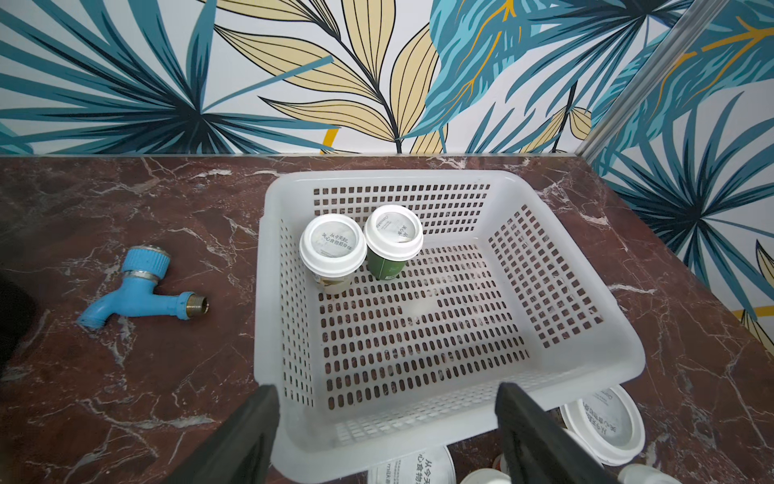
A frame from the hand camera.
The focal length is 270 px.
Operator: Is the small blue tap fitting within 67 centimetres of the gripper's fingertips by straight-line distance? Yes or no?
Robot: Yes.
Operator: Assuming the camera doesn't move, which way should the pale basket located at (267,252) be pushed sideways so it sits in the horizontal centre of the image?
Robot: Right.
